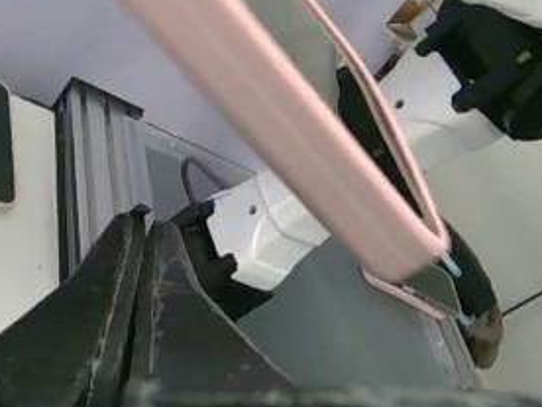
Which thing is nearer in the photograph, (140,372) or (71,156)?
(140,372)

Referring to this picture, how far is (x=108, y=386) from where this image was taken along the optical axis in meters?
0.074

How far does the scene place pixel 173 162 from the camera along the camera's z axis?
2.786 feet

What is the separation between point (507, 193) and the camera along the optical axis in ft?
8.721

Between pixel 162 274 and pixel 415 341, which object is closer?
pixel 162 274

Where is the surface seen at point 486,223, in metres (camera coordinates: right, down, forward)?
(0.706, 0.060, 2.684)

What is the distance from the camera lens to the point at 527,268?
8.373 feet

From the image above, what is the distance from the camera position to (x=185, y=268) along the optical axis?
0.376ft

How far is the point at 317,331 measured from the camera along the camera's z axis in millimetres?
841

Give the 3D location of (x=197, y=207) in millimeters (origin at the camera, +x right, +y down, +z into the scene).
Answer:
(-54, 2, 561)

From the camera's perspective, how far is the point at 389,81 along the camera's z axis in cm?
48.9

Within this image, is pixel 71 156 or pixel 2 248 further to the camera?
pixel 71 156

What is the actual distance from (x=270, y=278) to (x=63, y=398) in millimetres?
480

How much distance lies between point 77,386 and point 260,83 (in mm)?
46

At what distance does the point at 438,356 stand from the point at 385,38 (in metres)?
0.391

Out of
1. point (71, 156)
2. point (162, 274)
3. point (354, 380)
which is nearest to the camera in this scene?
point (162, 274)

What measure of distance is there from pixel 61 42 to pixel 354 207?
0.698m

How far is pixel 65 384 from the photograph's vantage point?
2.84 inches

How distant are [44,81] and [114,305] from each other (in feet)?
2.398

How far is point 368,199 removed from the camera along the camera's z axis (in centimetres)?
11.3

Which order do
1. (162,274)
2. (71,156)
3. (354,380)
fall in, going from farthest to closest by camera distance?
(354,380)
(71,156)
(162,274)

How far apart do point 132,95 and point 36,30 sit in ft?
0.450

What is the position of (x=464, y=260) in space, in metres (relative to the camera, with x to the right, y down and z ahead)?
(0.347, 0.101, 1.470)
